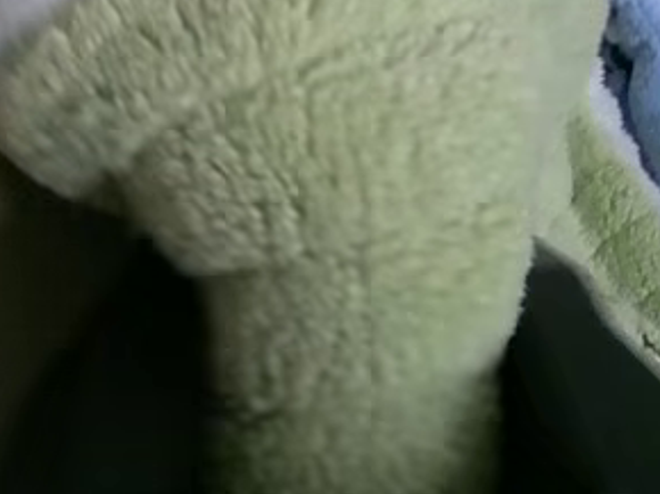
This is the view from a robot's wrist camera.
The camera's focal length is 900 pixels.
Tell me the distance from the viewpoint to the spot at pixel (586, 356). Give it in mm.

67 millimetres

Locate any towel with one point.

(340, 144)

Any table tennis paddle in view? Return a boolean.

false

